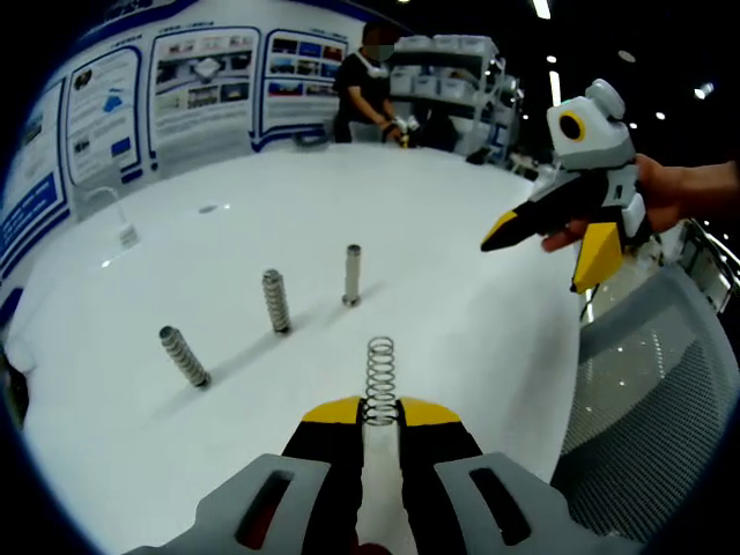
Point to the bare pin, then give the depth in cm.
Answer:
[352, 274], 20.3 cm

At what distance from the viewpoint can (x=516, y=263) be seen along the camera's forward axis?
0.328 m

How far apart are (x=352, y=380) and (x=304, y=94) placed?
2.584 meters

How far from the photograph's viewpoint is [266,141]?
182.7 cm

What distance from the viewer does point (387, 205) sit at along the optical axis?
439 millimetres

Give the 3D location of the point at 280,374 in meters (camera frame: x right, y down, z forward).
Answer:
(-0.068, 0.065, 0.160)

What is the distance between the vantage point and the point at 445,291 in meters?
0.254

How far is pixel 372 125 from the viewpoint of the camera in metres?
1.312

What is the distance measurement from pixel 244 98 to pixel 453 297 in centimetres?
227.2

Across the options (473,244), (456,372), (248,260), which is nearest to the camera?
(456,372)

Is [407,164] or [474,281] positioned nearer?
[474,281]

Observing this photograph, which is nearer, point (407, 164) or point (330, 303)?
point (330, 303)

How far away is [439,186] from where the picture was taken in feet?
2.009

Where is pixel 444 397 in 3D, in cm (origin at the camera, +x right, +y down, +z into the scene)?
(5.1, 8.2, 15.9)

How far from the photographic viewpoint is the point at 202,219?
34.4 cm

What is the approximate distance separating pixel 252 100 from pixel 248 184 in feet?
5.922

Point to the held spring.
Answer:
(380,365)

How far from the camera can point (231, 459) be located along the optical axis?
0.337ft

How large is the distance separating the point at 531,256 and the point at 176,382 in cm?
49.1
